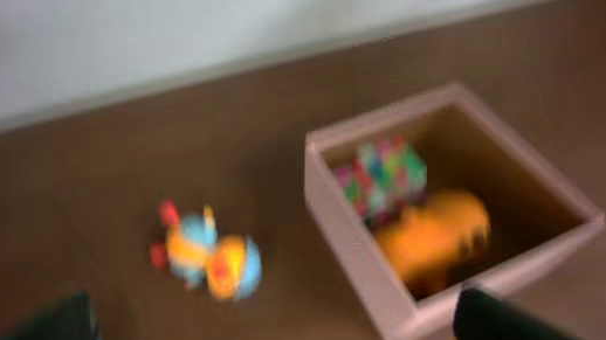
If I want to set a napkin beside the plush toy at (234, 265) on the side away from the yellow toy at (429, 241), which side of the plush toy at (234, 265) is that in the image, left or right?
Left.

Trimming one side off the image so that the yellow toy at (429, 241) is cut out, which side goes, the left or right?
Right.

